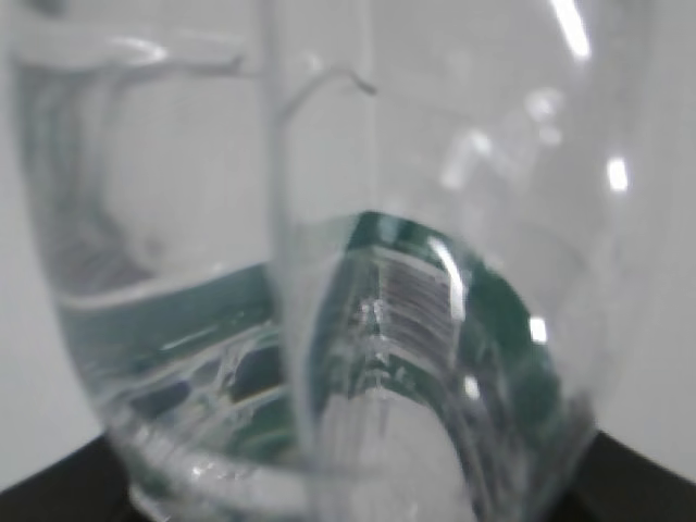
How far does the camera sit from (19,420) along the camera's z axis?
269 millimetres

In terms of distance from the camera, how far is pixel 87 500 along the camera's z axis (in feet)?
0.205

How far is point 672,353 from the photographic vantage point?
10.98 inches

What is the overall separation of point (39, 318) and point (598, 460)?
294 millimetres

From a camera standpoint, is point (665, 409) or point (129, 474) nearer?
point (129, 474)

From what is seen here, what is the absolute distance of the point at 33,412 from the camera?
28.0 centimetres

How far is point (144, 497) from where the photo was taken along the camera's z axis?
65 mm

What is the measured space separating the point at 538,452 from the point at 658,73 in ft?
1.040

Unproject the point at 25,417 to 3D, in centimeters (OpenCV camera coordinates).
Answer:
(-16.5, 8.9, 27.3)

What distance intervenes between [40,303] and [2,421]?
0.200ft

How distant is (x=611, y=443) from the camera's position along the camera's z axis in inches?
2.93

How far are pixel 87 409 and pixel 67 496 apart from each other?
0.303 metres

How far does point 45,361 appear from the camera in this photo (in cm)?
29.0

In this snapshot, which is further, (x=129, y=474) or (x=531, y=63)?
(x=531, y=63)

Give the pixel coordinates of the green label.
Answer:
(413, 295)

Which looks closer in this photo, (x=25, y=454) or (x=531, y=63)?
(x=25, y=454)

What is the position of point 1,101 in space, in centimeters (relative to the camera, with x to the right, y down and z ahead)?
(-17.9, -7.2, 27.5)

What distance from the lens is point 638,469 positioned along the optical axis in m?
0.068
